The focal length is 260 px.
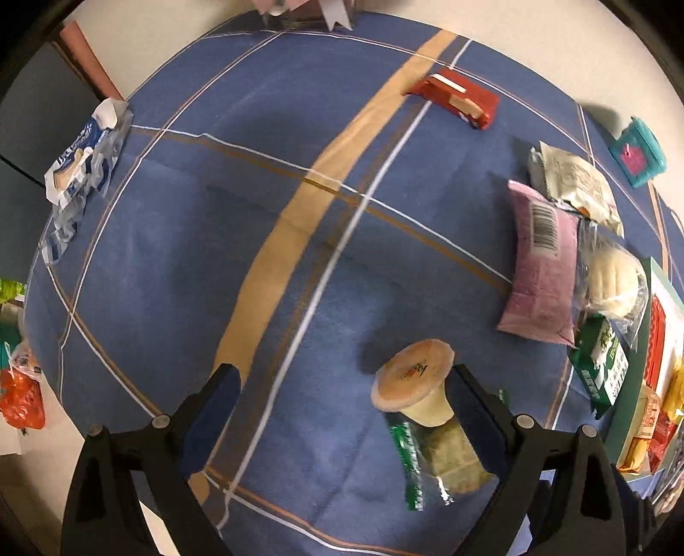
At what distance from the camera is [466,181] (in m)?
0.17

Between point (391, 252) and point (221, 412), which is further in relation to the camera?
point (391, 252)

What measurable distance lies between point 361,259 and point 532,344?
0.13 meters

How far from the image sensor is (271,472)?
0.13 meters

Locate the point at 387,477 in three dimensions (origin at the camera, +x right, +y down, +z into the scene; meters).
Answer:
(0.029, 0.113, 0.131)

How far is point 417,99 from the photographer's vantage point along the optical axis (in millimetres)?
182

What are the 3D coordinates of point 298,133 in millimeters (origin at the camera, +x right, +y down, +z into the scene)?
(-34, -126, 177)

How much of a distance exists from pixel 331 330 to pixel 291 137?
149 mm

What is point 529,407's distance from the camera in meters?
0.13

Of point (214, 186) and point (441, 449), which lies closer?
point (441, 449)

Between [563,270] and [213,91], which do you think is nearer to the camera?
[563,270]

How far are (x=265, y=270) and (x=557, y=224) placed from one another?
191 millimetres

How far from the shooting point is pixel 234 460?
0.443 ft

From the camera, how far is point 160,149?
0.607 feet

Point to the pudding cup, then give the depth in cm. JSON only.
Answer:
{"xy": [417, 391], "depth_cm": 11.0}

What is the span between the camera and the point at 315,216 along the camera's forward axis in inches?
6.39

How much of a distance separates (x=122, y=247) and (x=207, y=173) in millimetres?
100

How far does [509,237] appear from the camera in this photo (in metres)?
0.16
